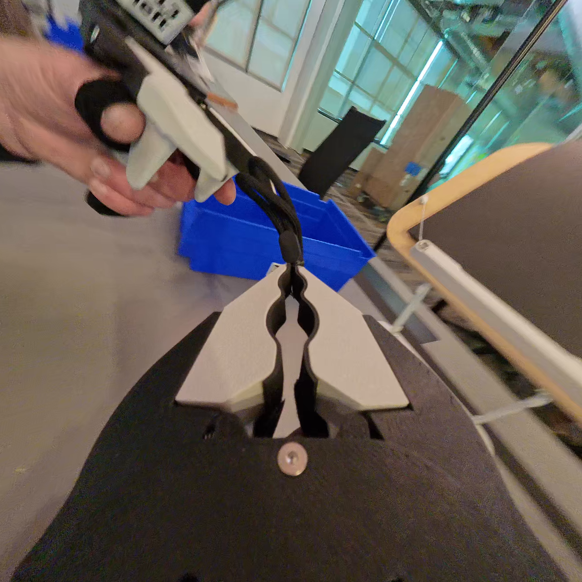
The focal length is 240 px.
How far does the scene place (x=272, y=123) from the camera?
15.650 ft

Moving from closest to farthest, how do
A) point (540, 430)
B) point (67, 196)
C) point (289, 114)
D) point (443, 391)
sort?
point (443, 391) → point (67, 196) → point (540, 430) → point (289, 114)

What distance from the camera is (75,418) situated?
0.186 meters

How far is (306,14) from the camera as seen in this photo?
12.707ft

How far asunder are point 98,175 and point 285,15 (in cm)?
555.7

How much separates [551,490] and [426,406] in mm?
462

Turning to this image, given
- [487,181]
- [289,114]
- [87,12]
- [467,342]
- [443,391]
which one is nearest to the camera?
[443,391]

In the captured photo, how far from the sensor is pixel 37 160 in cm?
19.4

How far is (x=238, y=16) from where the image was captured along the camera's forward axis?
3599 millimetres

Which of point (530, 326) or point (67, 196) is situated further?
point (67, 196)

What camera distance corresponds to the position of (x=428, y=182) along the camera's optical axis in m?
1.610

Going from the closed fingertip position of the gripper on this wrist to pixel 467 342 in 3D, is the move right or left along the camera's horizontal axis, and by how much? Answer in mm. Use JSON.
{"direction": "right", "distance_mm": 1443}

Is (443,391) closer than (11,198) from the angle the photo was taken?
Yes

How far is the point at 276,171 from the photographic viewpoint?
0.930 meters

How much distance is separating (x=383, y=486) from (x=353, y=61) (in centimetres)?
617.2

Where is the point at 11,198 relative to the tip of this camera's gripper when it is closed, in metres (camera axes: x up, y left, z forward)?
(0.103, 0.355, 0.157)

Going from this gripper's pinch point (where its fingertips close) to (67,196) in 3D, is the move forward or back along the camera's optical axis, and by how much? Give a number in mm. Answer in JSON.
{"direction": "forward", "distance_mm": 200}

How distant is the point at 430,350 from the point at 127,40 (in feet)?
1.733

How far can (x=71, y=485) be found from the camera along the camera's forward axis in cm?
16.1

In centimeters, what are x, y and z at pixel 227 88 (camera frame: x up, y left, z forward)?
(337.7, 105.8, 406.9)

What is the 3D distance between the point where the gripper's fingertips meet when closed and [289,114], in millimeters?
5686

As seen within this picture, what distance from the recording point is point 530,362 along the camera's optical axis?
205mm

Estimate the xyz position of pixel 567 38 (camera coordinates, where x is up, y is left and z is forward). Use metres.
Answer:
(2.660, -2.923, 2.577)

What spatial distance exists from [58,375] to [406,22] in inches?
260.70

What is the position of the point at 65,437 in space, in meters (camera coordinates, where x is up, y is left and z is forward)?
(-0.106, 0.162, 0.176)

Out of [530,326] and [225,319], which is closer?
[225,319]
